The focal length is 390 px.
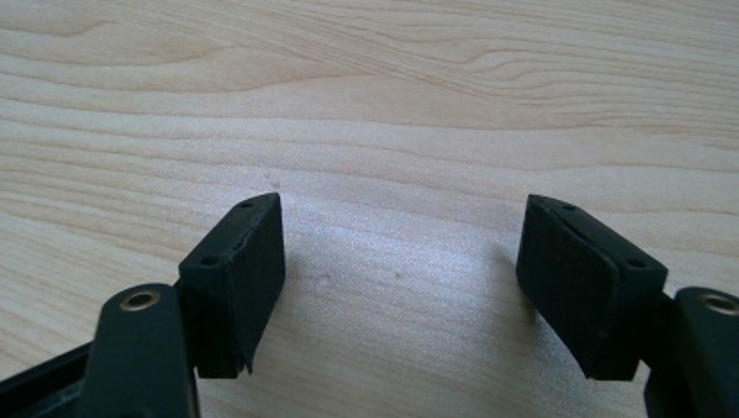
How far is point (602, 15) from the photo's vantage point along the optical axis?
158 mm

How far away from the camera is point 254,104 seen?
134mm

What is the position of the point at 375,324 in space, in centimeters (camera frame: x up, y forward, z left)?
(-2.9, 9.9, -0.2)

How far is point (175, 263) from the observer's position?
10.6cm

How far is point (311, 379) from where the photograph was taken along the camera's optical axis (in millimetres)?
92

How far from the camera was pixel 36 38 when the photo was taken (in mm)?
151

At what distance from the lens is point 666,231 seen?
0.365 ft

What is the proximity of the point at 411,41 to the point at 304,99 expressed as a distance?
1.94 inches

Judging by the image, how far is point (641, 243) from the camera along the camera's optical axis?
0.360 ft

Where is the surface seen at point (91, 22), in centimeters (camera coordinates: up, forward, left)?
(7.5, 15.6, 11.2)

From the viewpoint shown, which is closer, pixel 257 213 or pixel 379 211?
pixel 257 213

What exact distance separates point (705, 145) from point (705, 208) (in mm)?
25

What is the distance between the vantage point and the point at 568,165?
0.122m

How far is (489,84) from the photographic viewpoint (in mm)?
139

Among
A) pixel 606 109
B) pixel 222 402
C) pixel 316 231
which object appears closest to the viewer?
pixel 222 402

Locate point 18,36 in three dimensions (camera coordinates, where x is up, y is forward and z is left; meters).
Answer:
(0.067, 0.151, 0.137)

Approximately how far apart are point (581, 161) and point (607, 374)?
0.075m

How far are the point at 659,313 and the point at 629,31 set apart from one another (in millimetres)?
137

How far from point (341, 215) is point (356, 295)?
0.080ft

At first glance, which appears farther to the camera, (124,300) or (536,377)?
(536,377)

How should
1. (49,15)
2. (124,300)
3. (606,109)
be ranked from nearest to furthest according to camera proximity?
(124,300)
(606,109)
(49,15)

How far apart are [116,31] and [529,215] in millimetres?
168
